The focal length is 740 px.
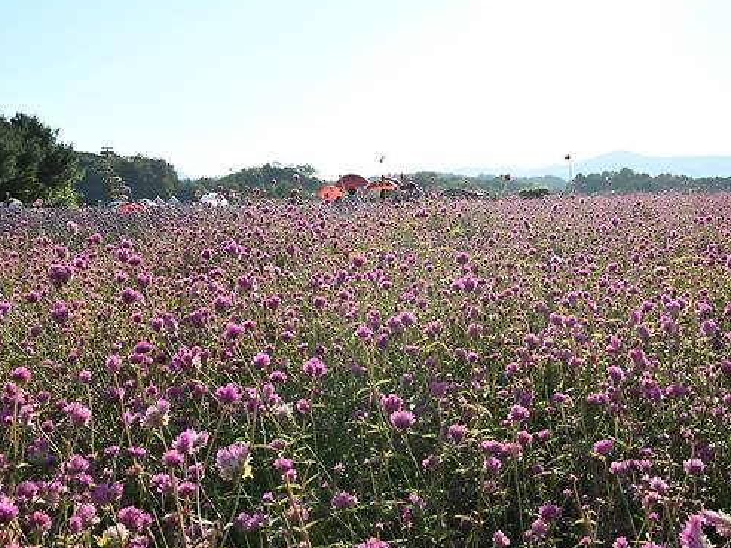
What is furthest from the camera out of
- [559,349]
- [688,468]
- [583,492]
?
[559,349]

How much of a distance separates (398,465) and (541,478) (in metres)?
0.66

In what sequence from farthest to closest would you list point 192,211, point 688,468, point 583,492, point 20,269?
point 192,211, point 20,269, point 583,492, point 688,468

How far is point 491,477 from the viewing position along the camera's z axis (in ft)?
9.13

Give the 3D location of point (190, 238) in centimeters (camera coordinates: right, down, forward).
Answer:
(-191, -39, 821)

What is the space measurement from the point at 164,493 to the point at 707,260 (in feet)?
14.8

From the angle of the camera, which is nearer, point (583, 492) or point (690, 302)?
point (583, 492)

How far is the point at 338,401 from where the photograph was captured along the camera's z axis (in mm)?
3857

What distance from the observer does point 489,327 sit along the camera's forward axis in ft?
14.3

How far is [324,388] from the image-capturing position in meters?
3.97

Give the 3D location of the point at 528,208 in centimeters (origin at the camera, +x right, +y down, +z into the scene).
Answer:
(273, -110, 1237)

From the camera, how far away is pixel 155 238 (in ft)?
29.1

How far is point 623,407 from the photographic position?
126 inches

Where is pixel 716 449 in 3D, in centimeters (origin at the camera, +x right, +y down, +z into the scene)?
(148, 74, 307)

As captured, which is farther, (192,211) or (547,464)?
(192,211)

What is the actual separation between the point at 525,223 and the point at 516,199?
7.27 m

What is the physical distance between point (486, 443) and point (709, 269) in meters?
3.81

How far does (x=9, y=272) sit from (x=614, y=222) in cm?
628

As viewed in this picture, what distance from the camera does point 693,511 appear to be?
2.76 metres

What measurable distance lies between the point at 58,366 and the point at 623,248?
5428mm

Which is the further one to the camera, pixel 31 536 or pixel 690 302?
pixel 690 302

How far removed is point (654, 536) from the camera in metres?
2.63

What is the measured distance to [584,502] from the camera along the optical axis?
9.42 feet
